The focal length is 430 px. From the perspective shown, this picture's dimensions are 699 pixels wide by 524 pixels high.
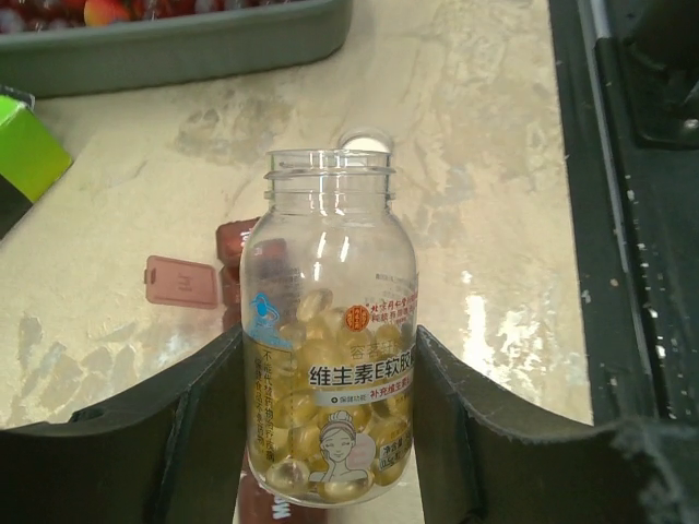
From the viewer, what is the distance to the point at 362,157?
0.11 meters

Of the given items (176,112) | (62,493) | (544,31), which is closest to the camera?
(62,493)

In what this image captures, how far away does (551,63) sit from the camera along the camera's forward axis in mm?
368

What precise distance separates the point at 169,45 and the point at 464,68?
0.24 metres

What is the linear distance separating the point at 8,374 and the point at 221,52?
0.26 meters

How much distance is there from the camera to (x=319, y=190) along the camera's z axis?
10.6cm

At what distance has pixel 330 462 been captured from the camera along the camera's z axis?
0.351ft

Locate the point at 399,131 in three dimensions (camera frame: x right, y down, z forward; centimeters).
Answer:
(3.3, -10.4, 32.9)

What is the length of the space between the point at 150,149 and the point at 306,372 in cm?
28.4

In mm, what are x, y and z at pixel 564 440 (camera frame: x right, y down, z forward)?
(22, 19, 45)

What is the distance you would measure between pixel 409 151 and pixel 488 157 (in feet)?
0.20

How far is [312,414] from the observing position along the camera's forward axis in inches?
4.13

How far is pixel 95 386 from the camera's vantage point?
0.782 feet

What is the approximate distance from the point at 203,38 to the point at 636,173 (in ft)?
1.08

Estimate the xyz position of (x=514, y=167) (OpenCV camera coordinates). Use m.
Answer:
(0.117, -0.072, 0.314)

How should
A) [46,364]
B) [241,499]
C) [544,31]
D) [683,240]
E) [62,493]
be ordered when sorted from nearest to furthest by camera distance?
[62,493]
[241,499]
[46,364]
[683,240]
[544,31]

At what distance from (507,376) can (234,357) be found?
179 millimetres

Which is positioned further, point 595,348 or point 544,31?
point 544,31

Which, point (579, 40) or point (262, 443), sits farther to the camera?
point (579, 40)

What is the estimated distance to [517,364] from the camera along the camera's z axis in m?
0.25

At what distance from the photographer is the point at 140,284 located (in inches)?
10.57

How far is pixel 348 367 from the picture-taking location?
4.11 inches

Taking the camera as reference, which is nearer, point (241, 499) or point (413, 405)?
point (413, 405)
